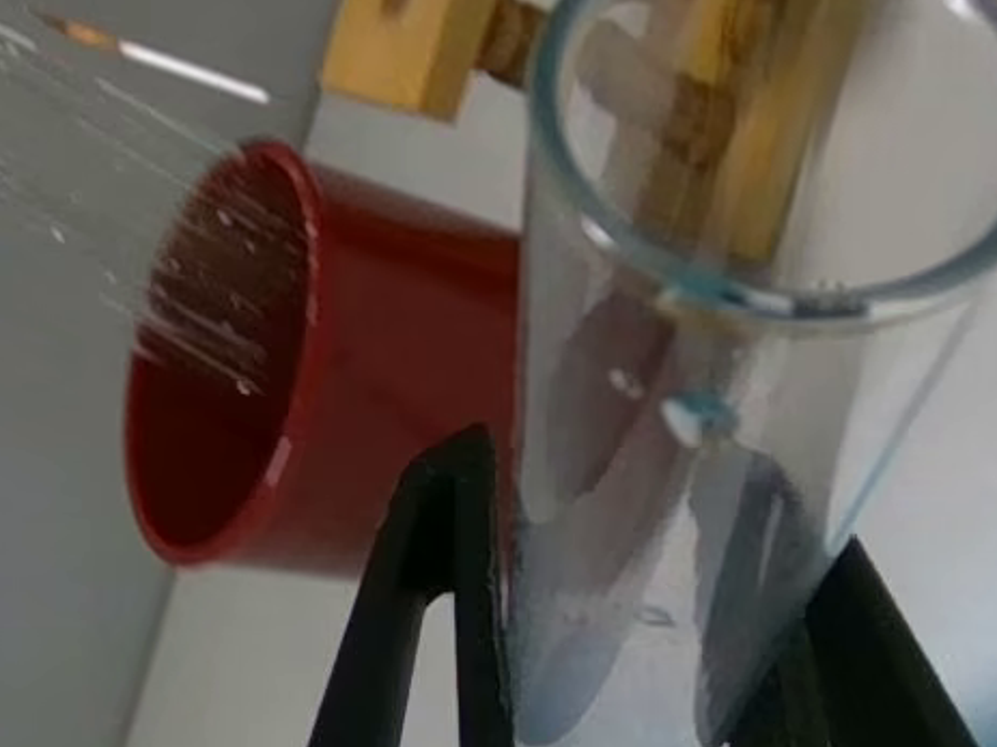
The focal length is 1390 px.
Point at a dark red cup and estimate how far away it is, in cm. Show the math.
Location: (347, 272)
Endpoints: (308, 571), (334, 171)
Size in the image = sqrt((334 - 308)**2 + (571 - 171)**2) = 401 px
Real size ~ 7.3 cm
Distance = focal length * real size / size in the image = 1390 * 7.3 / 401 = 25.3 cm
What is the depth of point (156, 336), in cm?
29.6
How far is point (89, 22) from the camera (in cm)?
40.1
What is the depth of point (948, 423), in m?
0.24
